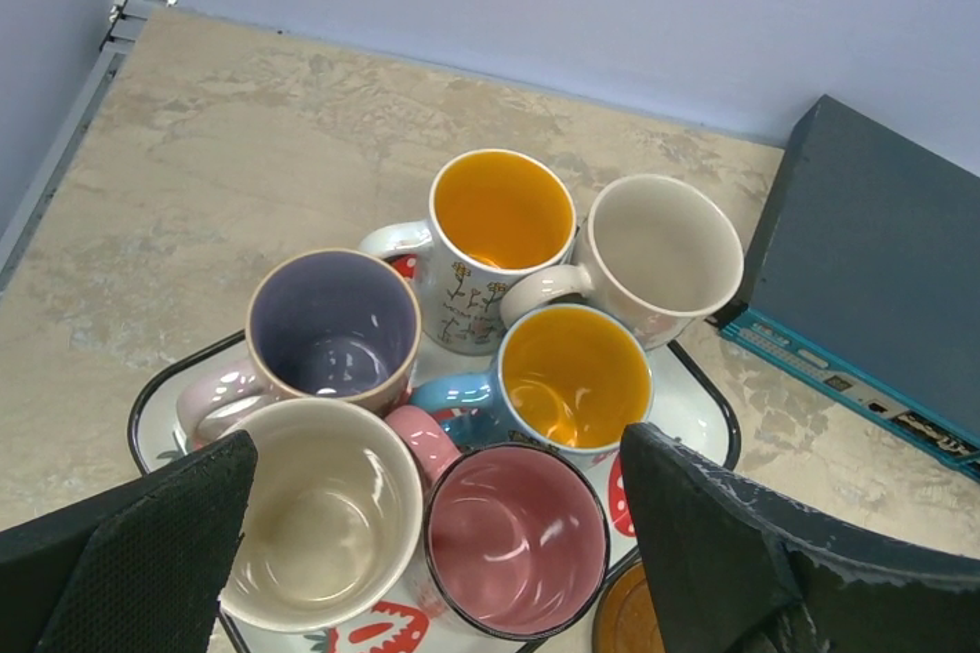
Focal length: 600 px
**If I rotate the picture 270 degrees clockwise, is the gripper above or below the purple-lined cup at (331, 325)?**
above

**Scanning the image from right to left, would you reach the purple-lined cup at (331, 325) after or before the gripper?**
after

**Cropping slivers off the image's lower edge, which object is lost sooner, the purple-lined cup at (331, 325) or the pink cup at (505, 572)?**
the pink cup

